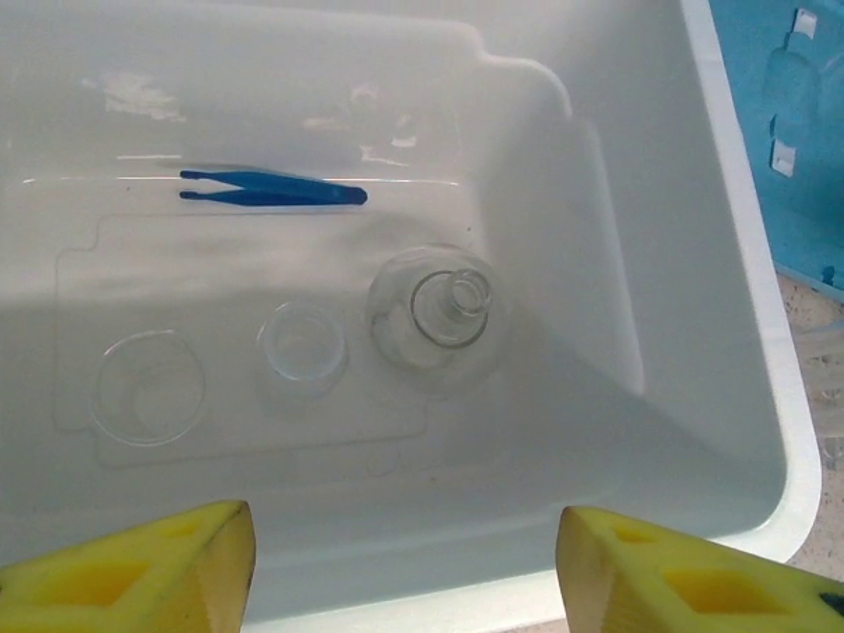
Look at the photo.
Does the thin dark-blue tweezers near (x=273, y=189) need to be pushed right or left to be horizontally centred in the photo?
right
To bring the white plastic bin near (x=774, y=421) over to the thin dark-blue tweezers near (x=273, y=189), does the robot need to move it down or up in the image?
up
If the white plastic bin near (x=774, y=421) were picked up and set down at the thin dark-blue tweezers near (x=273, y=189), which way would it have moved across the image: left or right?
left
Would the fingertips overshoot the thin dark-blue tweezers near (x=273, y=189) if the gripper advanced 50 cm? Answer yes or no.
yes
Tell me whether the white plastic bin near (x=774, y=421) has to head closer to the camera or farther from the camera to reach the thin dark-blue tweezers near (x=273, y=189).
farther
